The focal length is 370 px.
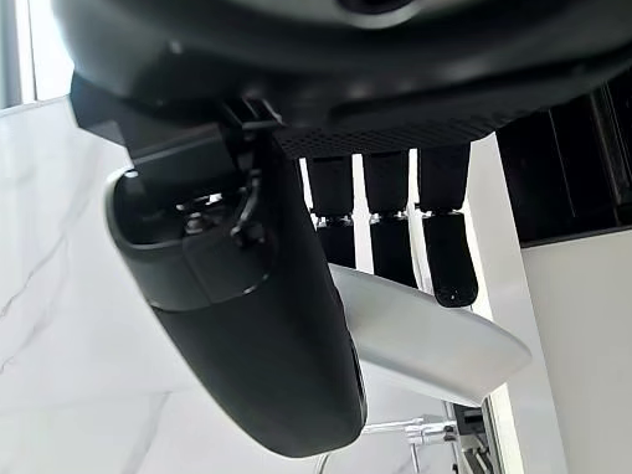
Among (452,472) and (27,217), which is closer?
(452,472)

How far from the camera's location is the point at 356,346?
0.120 meters

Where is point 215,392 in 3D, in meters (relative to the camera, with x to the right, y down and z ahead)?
(-0.019, 0.031, 0.072)

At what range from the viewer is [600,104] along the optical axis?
37.3 centimetres

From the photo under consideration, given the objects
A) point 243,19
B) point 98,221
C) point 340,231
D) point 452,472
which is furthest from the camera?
point 98,221

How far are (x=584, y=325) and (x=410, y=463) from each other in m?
0.589

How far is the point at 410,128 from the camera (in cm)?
8.3

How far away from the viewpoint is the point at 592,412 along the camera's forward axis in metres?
0.335

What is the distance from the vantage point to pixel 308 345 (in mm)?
67

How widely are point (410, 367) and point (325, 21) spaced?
111 millimetres

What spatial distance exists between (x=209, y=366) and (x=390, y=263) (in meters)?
0.097

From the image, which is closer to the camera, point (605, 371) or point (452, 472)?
point (605, 371)

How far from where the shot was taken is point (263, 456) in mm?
803

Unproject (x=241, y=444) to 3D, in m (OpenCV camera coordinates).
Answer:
(-0.162, 0.459, 0.810)

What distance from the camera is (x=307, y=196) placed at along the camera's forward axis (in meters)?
0.150

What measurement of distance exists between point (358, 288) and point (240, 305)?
0.066m

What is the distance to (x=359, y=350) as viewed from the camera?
0.394 ft

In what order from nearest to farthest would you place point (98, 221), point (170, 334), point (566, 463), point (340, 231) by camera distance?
point (170, 334) < point (340, 231) < point (566, 463) < point (98, 221)

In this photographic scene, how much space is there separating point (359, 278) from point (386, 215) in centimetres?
3.9

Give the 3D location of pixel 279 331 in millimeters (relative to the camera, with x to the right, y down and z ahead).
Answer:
(-6, 17, 64)

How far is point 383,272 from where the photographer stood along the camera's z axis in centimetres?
15.0

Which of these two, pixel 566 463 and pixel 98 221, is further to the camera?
pixel 98 221

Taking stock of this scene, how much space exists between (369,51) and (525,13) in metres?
0.017
